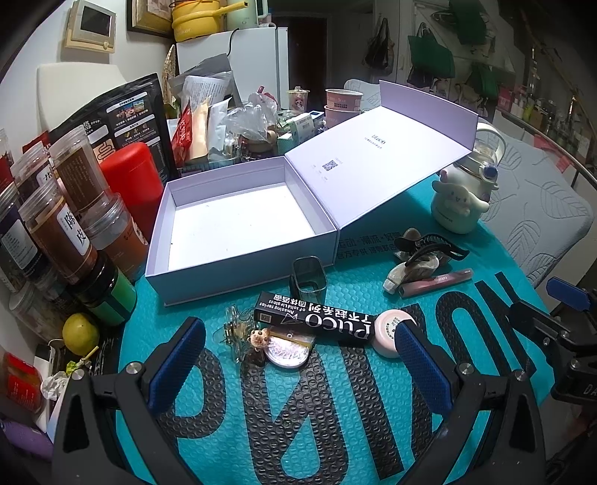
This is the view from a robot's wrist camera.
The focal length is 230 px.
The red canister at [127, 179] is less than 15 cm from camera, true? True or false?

false

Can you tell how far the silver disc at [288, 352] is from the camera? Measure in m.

0.202 m

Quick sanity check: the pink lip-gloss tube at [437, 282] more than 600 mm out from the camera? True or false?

false

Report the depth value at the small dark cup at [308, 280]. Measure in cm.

24.1 cm

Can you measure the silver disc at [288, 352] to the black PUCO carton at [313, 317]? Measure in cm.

4.1 cm

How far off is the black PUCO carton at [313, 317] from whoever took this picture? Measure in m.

0.207 m

